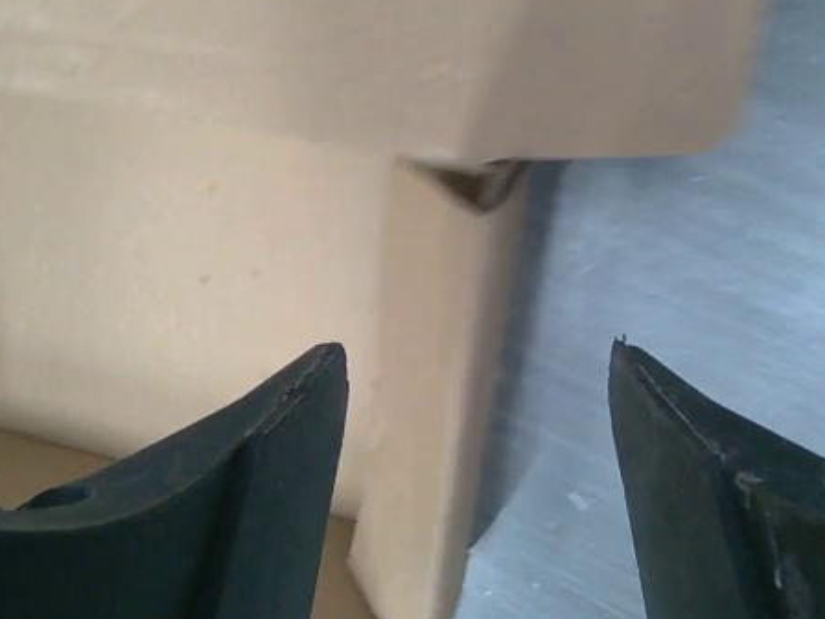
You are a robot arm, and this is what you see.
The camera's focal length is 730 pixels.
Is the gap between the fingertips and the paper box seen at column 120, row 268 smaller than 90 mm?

No.

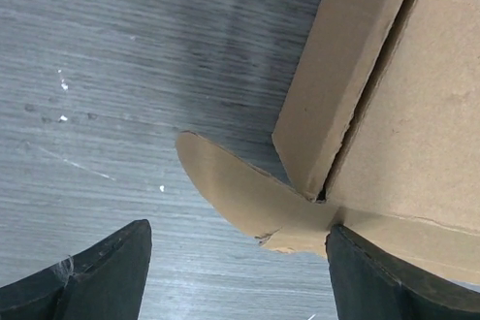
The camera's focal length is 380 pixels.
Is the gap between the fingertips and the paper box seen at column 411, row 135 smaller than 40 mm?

No.

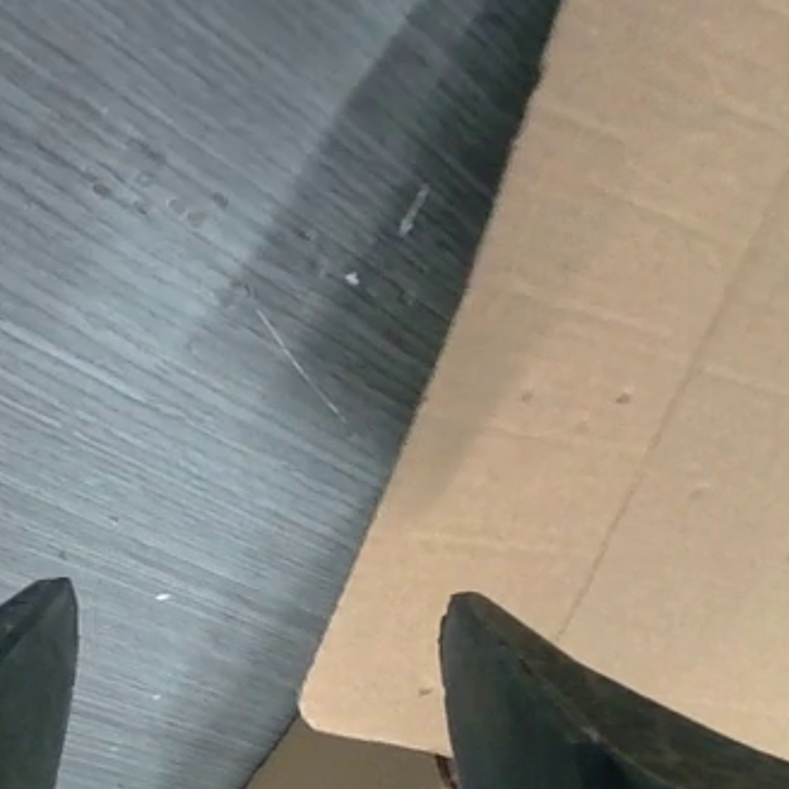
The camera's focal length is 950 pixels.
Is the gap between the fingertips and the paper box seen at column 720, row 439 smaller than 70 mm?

No.

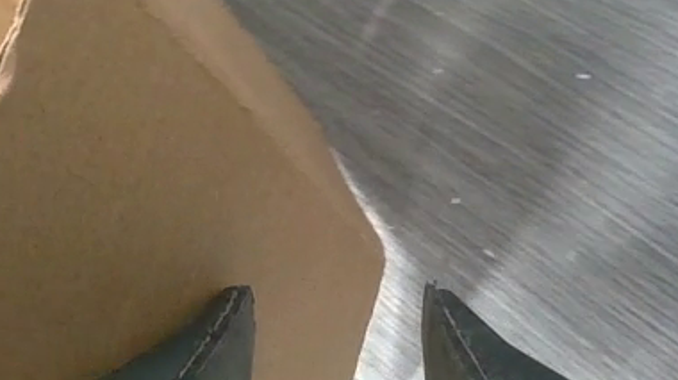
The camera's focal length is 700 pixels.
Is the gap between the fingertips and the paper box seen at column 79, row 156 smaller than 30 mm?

No.

